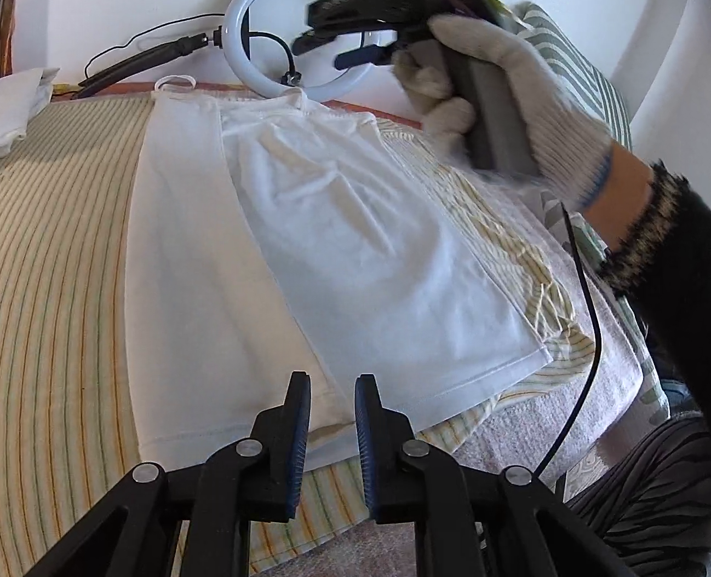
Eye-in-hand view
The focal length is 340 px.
Need depth of the towel at [538, 402] from the camera. Answer in millimeters.
224 mm.
Estimate the distance between the camera and pixel [426, 468]. Answer in millimeters.
67 mm.
Which is nearer to us in this shot, pixel [496, 251] or pixel [56, 413]?
Pixel [56, 413].
Find the depth of pixel [447, 264]. Answer in millimeters.
279 mm.
Please estimate how far pixel [56, 413] lies from the towel at [538, 402]. Answer in millimeters.
306 mm.
